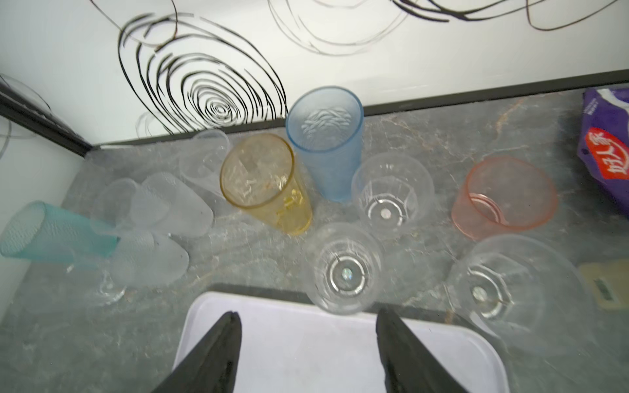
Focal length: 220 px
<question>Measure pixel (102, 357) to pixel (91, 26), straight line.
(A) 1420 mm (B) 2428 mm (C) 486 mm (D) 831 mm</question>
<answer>C</answer>
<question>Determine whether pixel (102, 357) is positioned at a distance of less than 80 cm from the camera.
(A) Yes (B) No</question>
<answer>A</answer>
